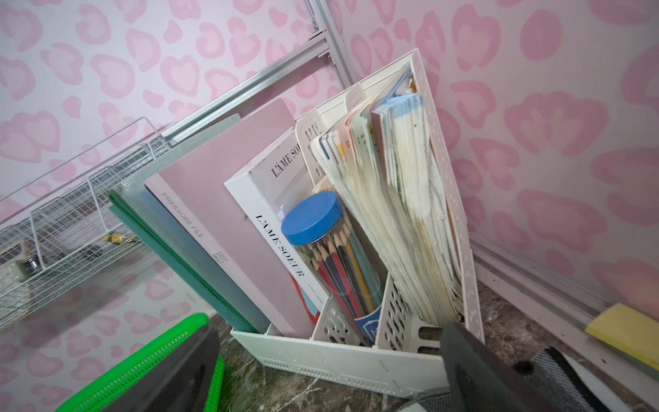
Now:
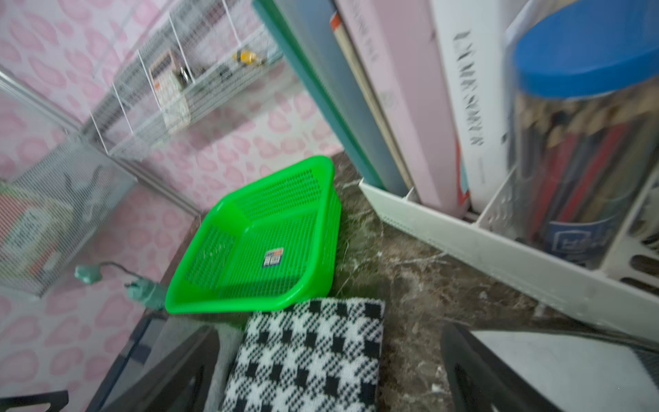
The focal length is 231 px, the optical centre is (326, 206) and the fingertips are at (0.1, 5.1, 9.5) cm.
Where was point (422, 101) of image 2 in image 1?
[248, 255]
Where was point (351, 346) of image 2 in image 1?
out of view
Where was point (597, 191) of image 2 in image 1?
[359, 291]
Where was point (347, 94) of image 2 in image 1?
[202, 258]
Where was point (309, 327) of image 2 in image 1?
out of view
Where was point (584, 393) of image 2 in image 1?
out of view
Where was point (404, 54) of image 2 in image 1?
[223, 230]
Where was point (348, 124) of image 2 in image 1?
[206, 281]
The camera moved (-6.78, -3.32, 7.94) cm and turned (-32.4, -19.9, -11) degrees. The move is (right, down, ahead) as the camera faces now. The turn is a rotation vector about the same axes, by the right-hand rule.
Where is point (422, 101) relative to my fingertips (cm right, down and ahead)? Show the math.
Same point in image 1: (248, 255)
Lens distortion: small
With the camera's turn undone = (248, 255) rotated by (32.4, 19.9, 11) degrees = (336, 112)
Parallax in x = 336 − 422 = -86 px
Pixels from centre = 336 − 326 = 10 px
Depth = (focal length × move right − pixels from centre × move ahead) / parallax = (231 × (-6.78) − 10 × 7.94) / (-86) = (-1566.18 − 79.4) / (-86) = -1645.58 / (-86) = 19.1 cm
Right of the camera ≈ 8.0 cm
Down from the camera ≈ -8.2 cm
Offset = (right, down, depth) − fingertips = (8.0, -8.2, 19.1) − (0.1, 5.1, 9.5) = (7.9, -13.3, 9.6) cm
Would closing now pinch that exact spot? no
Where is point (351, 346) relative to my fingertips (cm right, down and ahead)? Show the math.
Same point in image 1: out of view, so can't triangulate
Depth by eye ≈ 26.1 cm
Right of the camera ≈ 2.8 cm
Down from the camera ≈ 14.7 cm
Offset = (right, down, depth) − fingertips = (2.8, 14.7, 26.1) − (0.1, 5.1, 9.5) = (2.7, 9.6, 16.6) cm
Would closing now pinch that exact spot? no
